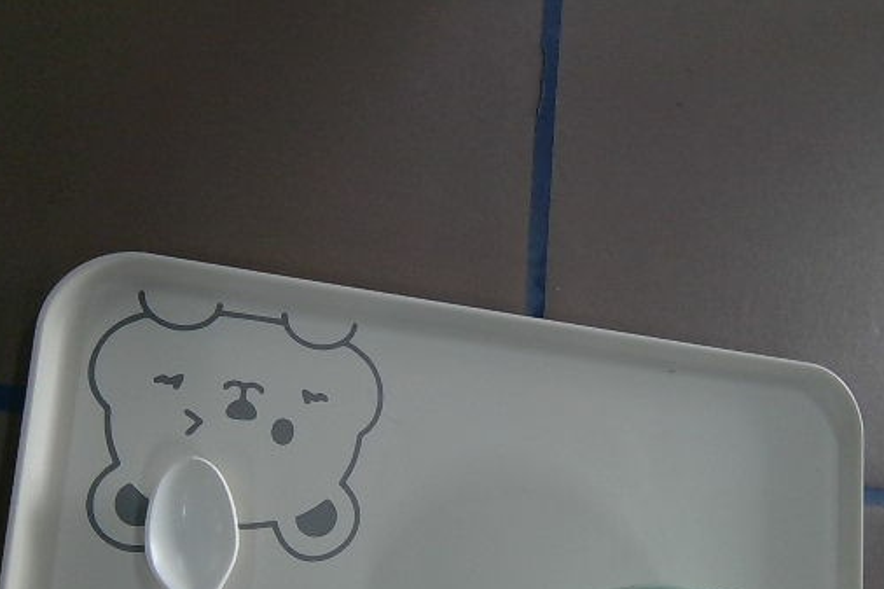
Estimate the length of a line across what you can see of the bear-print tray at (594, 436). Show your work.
Physical span ≈ 38.9 cm
Edge pixels: (8, 537), (860, 544)
Apparent span = √((860 - 8)² + (544 - 537)²) = 852 px
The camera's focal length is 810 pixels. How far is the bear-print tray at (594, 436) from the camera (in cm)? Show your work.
Depth = focal length × physical span / apparent span = 810 × 38.9 / 852 = 37.0 cm
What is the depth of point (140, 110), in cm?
32.0
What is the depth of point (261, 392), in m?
0.323
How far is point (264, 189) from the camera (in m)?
0.333
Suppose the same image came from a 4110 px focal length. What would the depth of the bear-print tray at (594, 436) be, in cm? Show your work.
Depth = focal length × physical span / apparent span = 4110 × 38.9 / 852 = 187.7 cm
